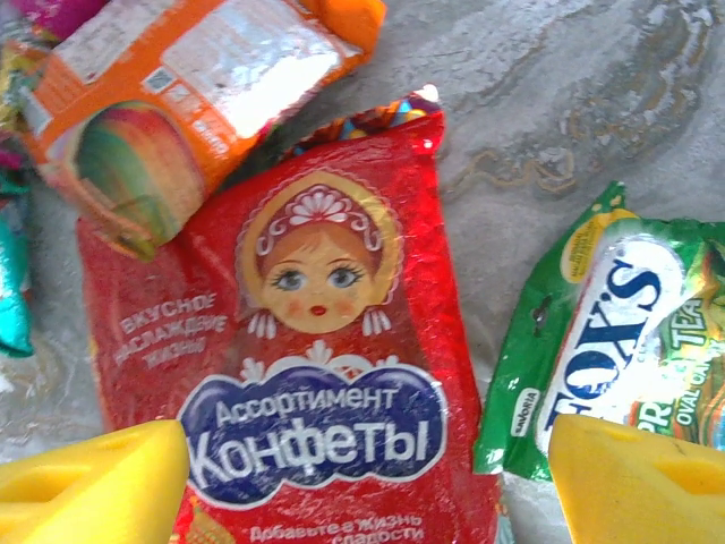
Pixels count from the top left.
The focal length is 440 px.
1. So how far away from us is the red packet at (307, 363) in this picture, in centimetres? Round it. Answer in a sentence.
The red packet at (307, 363) lies at roughly 18 centimetres from the camera.
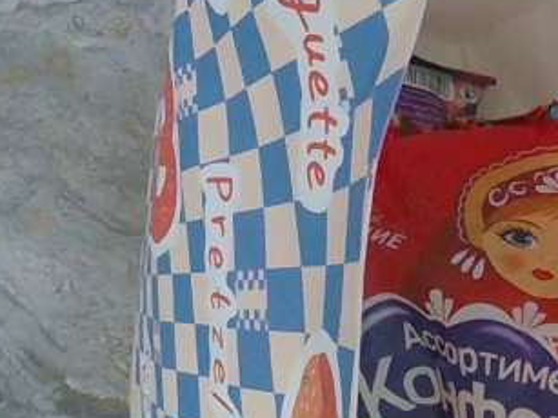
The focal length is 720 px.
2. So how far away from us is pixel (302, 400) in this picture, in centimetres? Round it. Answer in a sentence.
Pixel (302, 400) lies at roughly 12 centimetres from the camera.
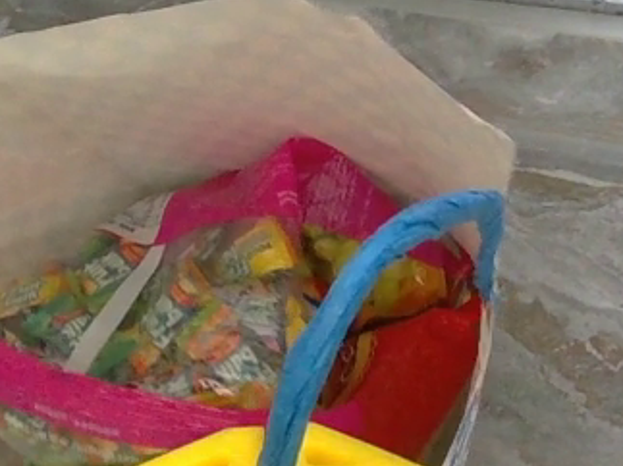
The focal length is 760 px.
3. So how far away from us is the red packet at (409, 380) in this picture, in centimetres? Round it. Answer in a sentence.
The red packet at (409, 380) lies at roughly 31 centimetres from the camera.
